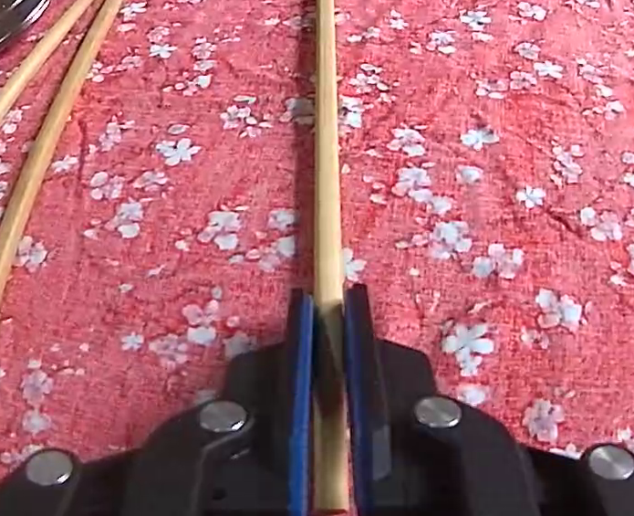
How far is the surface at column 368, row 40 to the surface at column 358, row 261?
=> 9.0 centimetres
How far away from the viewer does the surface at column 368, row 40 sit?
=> 18.6 centimetres
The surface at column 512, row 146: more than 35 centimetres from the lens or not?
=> no
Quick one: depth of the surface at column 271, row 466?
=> 7.8 centimetres
